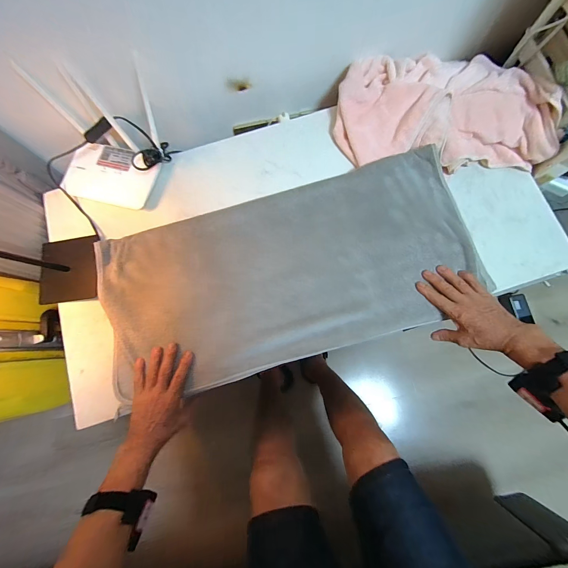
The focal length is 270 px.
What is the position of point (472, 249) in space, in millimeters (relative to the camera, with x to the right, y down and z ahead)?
(366, -67, 525)

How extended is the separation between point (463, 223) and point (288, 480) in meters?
0.59

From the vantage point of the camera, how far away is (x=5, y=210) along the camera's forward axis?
512mm

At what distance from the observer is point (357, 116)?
1.838 feet

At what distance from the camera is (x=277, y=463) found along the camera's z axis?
498mm

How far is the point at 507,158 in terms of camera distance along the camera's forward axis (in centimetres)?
56.1

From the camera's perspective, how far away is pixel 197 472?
930 mm

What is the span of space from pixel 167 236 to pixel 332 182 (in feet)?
1.16

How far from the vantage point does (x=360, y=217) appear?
54.4 cm

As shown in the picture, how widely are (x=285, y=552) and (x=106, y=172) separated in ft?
2.58

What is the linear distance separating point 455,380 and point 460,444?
0.737 ft

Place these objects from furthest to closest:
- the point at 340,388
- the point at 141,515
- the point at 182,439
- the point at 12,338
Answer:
the point at 182,439
the point at 340,388
the point at 12,338
the point at 141,515

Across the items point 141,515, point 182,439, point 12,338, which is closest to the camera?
point 141,515

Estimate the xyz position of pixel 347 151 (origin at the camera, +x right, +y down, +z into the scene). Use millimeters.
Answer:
(135, -282, 573)

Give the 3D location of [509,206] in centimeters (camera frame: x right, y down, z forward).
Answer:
(47.3, -16.2, 56.5)

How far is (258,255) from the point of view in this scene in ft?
1.75

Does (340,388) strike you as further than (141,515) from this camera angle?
Yes

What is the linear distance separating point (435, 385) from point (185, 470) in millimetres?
907

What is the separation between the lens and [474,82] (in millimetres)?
534

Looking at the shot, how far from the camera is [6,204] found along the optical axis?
1.692ft

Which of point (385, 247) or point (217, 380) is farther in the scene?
point (385, 247)

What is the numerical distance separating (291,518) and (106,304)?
1.659ft

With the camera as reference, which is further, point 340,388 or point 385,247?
point 340,388
